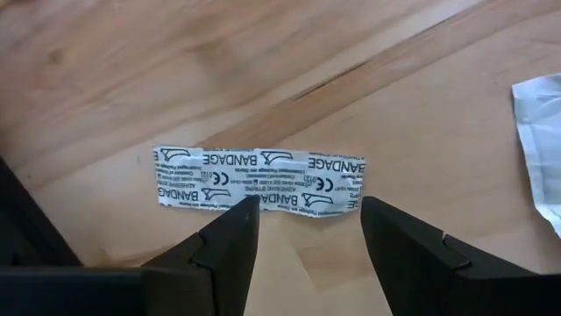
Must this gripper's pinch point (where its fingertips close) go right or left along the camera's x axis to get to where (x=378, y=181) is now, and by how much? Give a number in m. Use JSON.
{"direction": "right", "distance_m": 0.030}

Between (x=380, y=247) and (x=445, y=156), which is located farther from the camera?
(x=445, y=156)

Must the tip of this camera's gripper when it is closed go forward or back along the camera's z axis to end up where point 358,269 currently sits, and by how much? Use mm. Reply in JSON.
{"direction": "forward", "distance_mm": 22}

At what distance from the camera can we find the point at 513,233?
12.0cm

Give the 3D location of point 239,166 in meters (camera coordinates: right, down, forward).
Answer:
(-0.018, 0.003, 0.120)

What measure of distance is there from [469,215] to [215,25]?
129mm

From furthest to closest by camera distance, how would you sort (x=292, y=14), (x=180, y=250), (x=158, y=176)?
1. (x=158, y=176)
2. (x=292, y=14)
3. (x=180, y=250)

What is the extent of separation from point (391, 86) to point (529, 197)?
0.07 meters

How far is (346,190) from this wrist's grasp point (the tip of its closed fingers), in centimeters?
2.0

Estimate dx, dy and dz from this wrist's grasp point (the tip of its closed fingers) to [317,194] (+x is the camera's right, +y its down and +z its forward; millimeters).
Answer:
(5, -5, 10)

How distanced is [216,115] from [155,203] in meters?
0.05

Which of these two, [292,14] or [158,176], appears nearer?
[292,14]

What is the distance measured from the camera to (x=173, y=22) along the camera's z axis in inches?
4.19

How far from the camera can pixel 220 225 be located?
0.253 feet

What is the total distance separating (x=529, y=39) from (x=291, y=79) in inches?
3.33

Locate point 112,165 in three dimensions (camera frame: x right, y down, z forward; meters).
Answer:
(-0.076, 0.002, 0.127)

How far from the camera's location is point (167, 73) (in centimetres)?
11.2

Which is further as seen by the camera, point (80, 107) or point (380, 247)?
point (80, 107)

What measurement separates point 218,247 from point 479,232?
11.5 centimetres

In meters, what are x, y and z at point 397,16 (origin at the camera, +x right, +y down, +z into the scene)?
(0.041, -0.051, 0.100)

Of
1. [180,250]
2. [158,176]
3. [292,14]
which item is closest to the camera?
[180,250]

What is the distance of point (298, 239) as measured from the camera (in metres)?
0.13

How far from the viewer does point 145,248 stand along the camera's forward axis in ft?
0.46

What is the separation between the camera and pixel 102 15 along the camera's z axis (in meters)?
0.11

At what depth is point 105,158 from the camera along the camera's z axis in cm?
12.6

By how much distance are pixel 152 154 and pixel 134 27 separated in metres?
0.05

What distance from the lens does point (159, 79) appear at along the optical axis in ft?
0.37
